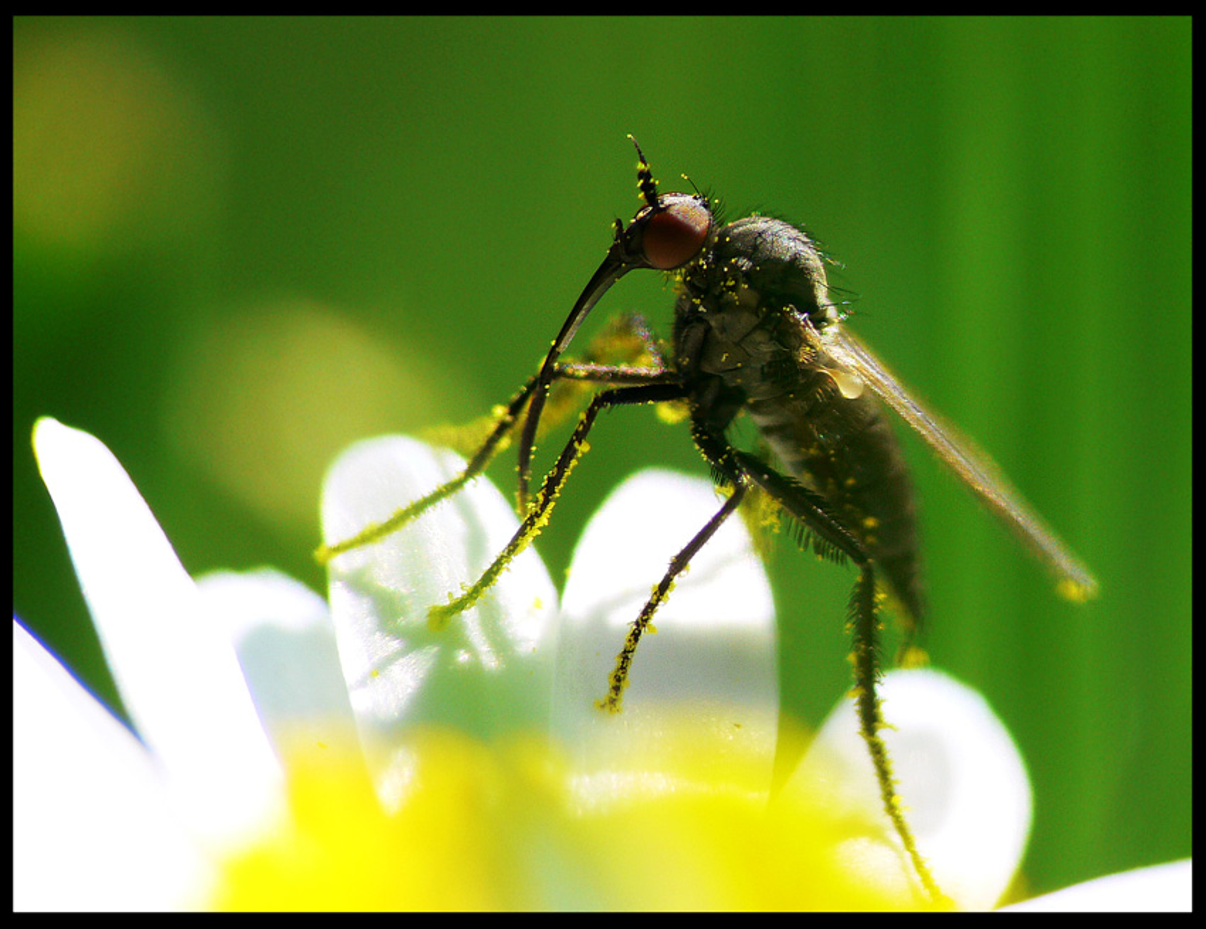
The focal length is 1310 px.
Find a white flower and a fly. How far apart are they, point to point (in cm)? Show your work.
White flower: at (461, 725), depth ≈ 1.7 cm
Fly: at (795, 419), depth ≈ 2.2 cm
Offset across the image ≈ 0.6 cm
Depth offset = 2.2 − 1.7 = 0.5 cm
Distance = √(offset across the image² + depth offset²) = √(0.6² + 0.5²) = 0.8 cm
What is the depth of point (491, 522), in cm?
1.9
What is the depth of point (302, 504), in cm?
2.2
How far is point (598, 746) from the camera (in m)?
0.02
